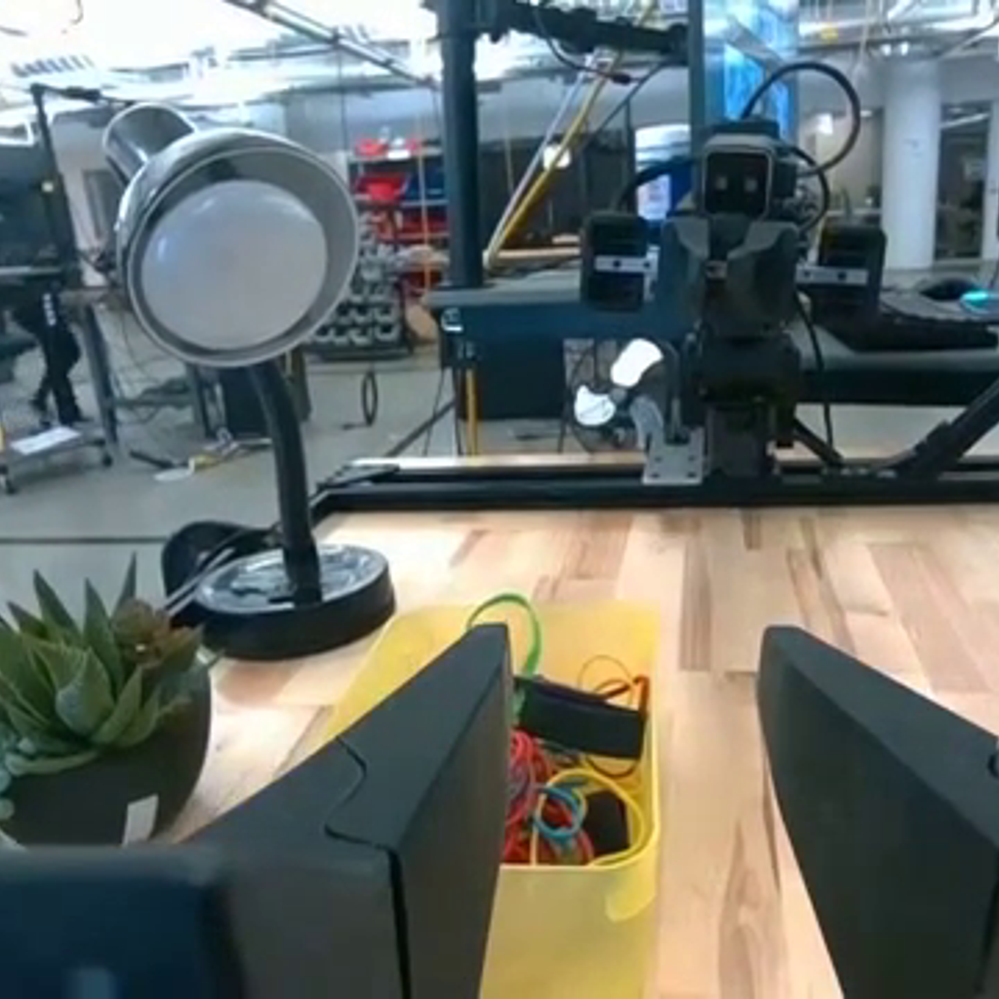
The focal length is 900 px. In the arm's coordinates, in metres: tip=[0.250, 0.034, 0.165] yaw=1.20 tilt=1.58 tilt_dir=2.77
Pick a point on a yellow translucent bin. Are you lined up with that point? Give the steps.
Yellow translucent bin: at (570, 933)
Going straight down, the gripper lands: below the picture
Gap right in the picture ~ -0.016 m
Gap up in the picture ~ 0.103 m
Picture right, in the arm's axes = (cos(yaw), sin(yaw)) = (cos(1.20), sin(1.20)) = (0.362, 0.932)
Picture up, in the arm's axes = (-sin(yaw), cos(yaw)) = (-0.932, 0.362)
Move = gap right * picture right + gap up * picture up = -0.016 * (0.362, 0.932) + 0.103 * (-0.932, 0.362) = (-0.102, 0.022) m
New position = tip + move = (0.250, 0.034) + (-0.102, 0.022) = (0.148, 0.056) m
Distance to move = sqrt((-0.102)**2 + 0.022**2) = 0.104 m
Lined up (within 0.02 m)? 0.104 >= 0.02, so no
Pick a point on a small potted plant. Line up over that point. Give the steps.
Small potted plant: at (65, 764)
Going straight down, the gripper lands: below the picture
Gap right in the picture ~ -0.206 m
Gap up in the picture ~ 0.191 m
Picture right, in the arm's axes = (cos(yaw), sin(yaw)) = (cos(1.20), sin(1.20)) = (0.362, 0.932)
Picture up, in the arm's axes = (-sin(yaw), cos(yaw)) = (-0.932, 0.362)
Move = gap right * picture right + gap up * picture up = -0.206 * (0.362, 0.932) + 0.191 * (-0.932, 0.362) = (-0.253, -0.123) m
New position = tip + move = (0.250, 0.034) + (-0.253, -0.123) = (-0.003, -0.089) m
Distance to move = sqrt((-0.253)**2 + (-0.123)**2) = 0.281 m
Lined up before moving (within 0.02 m)? 0.281 >= 0.02, so no
